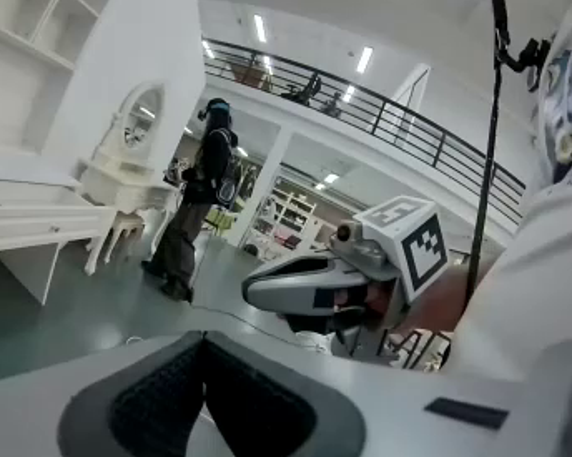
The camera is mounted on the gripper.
Let me know the depth of the spot at (x=54, y=256). Measure in feet. -> Roughly 2.9 ft.
Let me know the depth of the spot at (x=207, y=20). Measure in feet. -> Roughly 14.8 ft.
Let me know the depth of the spot at (x=150, y=62). Measure in feet. -> Roughly 5.1 ft.
Let me know the depth of the spot at (x=202, y=83). Measure in feet. -> Roughly 8.2 ft.
Let me know the depth of the spot at (x=351, y=265). Measure in feet. -> Roughly 1.0 ft.
